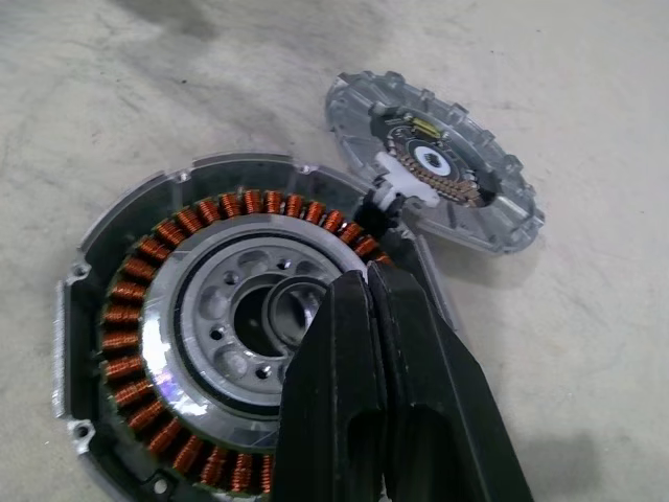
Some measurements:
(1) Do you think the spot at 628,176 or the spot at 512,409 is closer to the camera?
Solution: The spot at 512,409
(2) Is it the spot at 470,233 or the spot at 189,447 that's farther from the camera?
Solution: The spot at 470,233
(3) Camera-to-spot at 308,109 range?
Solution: Approx. 17 cm
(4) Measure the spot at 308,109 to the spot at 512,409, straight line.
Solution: Approx. 14 cm
